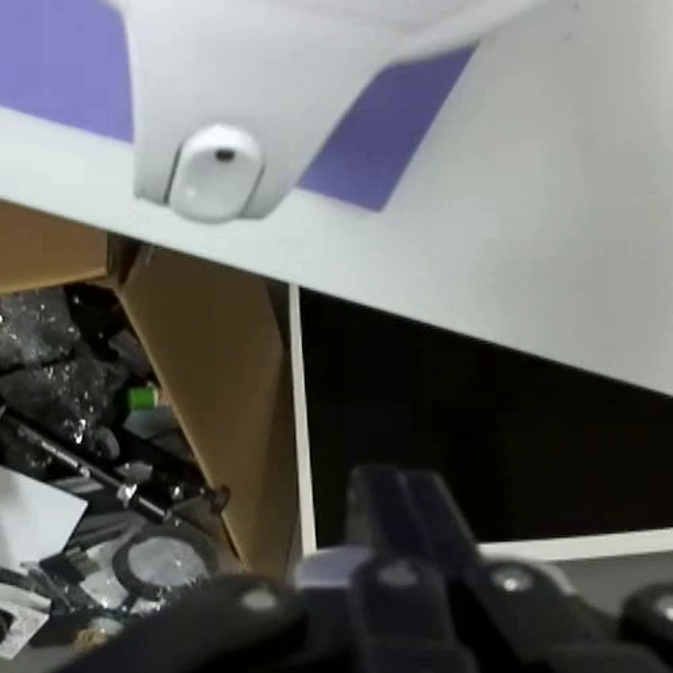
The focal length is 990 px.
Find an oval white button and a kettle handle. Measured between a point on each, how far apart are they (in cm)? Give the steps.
Oval white button: pixel (217, 180), depth ≈ 20.1 cm
Kettle handle: pixel (249, 84), depth ≈ 17.8 cm
Offset in the image plane ≈ 1.3 cm
Depth offset = 20.1 - 17.8 = 2.3 cm
Distance = sqrt(offset in the image plane^2 + depth offset^2) = sqrt(1.3^2 + 2.3^2) = 2.6 cm
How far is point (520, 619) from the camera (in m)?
0.119
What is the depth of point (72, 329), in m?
0.963
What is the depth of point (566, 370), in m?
1.078
